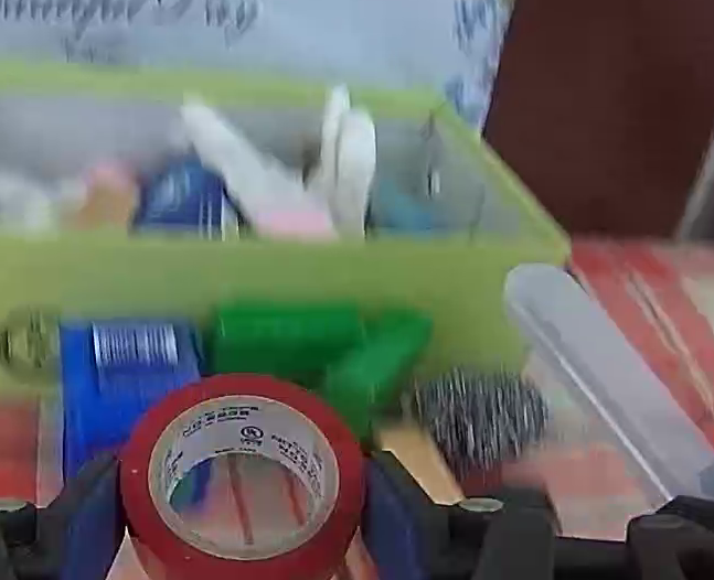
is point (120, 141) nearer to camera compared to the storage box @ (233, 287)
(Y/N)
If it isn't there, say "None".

N

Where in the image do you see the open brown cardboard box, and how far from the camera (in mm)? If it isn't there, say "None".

None

